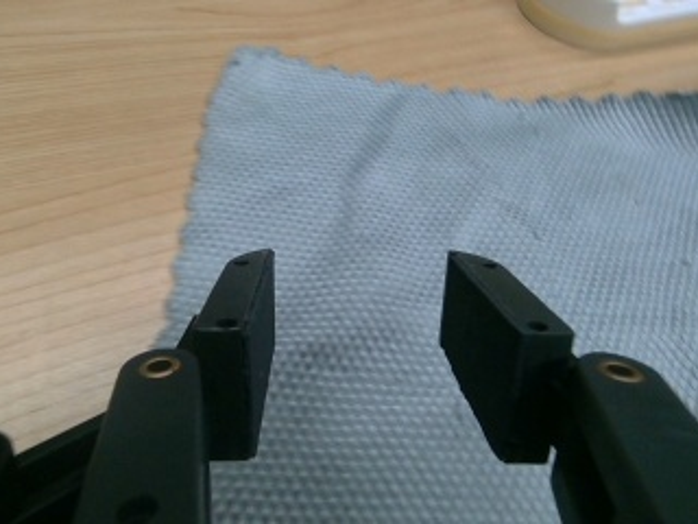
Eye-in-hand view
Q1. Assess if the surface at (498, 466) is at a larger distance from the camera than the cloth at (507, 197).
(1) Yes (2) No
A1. 2

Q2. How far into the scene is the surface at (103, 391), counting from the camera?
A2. 5 inches

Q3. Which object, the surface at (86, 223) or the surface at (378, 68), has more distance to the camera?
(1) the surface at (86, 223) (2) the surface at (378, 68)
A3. 2

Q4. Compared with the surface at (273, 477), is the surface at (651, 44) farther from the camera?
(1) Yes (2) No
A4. 1

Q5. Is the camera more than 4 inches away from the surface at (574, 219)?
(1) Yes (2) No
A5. 1

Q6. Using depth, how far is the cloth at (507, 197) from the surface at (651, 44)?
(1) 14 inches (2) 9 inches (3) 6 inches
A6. 3

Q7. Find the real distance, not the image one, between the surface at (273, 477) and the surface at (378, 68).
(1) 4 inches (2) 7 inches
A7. 2

